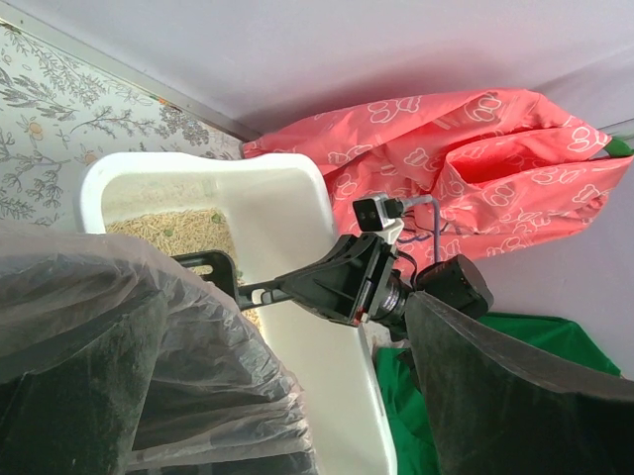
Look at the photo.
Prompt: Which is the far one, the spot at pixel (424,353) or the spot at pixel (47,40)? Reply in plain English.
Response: The spot at pixel (47,40) is further.

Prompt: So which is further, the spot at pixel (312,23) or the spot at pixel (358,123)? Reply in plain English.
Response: Farther: the spot at pixel (358,123)

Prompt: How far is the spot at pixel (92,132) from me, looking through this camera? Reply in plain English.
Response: About 43.8 centimetres from the camera.

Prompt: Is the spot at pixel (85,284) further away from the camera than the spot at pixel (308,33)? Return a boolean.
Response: False

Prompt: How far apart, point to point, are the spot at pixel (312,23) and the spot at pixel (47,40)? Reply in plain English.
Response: ~28.3 centimetres

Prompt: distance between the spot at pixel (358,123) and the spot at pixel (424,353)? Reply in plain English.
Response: ~47.1 centimetres

